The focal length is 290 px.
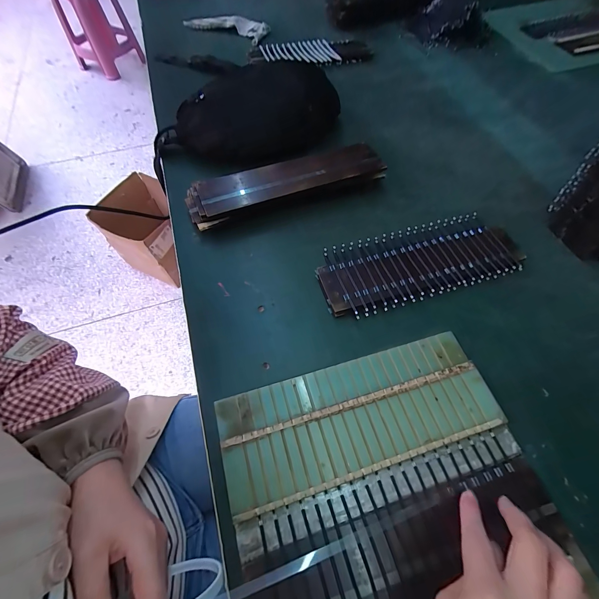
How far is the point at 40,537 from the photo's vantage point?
18.7cm

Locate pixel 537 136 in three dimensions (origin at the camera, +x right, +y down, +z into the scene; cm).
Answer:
(42.4, -29.0, 52.1)

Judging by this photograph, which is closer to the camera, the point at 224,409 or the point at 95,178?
the point at 224,409

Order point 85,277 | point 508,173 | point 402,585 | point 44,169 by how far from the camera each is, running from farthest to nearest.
point 44,169 > point 85,277 > point 508,173 > point 402,585

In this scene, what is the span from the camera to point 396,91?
59.2 centimetres

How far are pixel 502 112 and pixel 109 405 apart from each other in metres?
0.782

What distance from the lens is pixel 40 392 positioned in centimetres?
27.4

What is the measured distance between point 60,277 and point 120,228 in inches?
18.89

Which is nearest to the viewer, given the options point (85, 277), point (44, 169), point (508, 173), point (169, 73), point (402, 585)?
point (402, 585)

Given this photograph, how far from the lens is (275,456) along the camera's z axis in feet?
0.875

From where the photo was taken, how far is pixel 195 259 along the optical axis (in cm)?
37.4

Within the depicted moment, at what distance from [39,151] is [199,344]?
169.0cm

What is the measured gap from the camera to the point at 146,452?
359mm

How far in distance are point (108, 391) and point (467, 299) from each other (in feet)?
1.389

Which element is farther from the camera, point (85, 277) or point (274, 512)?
point (85, 277)

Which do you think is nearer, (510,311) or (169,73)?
(510,311)

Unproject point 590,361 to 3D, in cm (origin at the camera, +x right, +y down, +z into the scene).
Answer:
(32.2, 6.8, 32.3)

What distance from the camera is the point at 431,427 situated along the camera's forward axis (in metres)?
0.281

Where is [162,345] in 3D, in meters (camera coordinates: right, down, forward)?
(-0.507, 0.170, 1.079)

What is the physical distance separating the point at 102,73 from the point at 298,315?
6.701 feet

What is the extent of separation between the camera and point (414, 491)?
259 mm

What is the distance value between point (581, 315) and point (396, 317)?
22.7cm

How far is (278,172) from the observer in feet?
1.348
